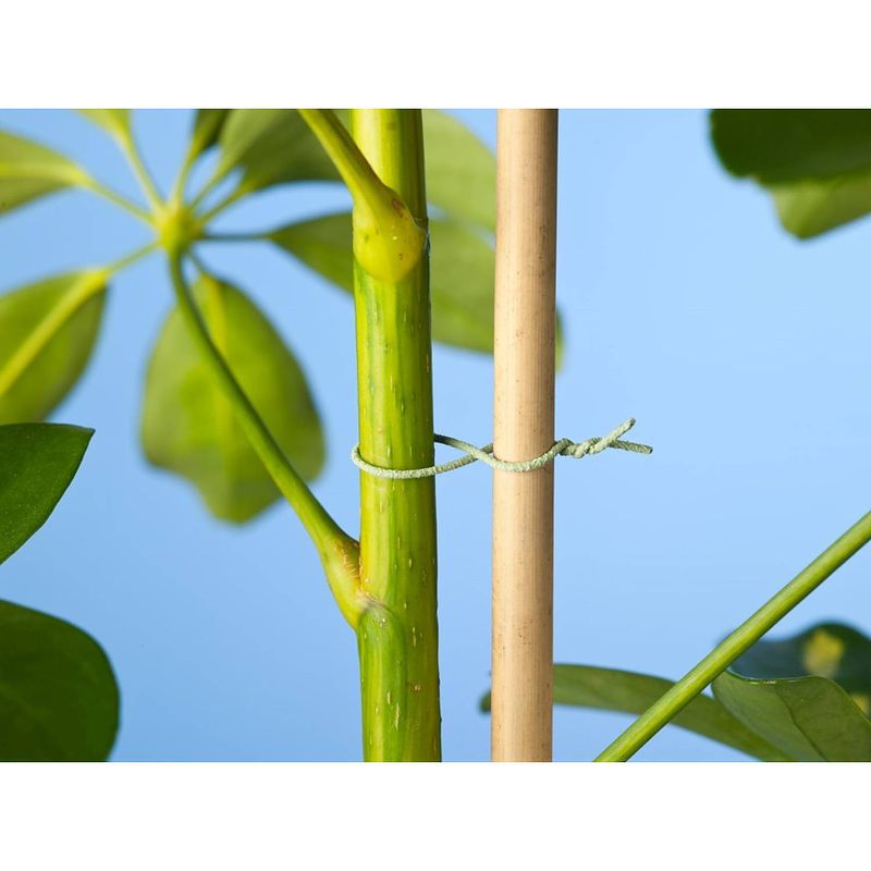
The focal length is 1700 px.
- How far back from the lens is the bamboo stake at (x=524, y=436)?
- 25.2 cm.
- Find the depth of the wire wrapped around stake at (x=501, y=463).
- 25.2 cm.
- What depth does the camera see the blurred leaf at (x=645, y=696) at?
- 30.8 cm.
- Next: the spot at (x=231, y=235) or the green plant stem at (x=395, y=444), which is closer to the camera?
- The green plant stem at (x=395, y=444).
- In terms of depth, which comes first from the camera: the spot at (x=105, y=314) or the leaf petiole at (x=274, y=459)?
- The leaf petiole at (x=274, y=459).
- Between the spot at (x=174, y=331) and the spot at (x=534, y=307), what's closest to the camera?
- The spot at (x=534, y=307).
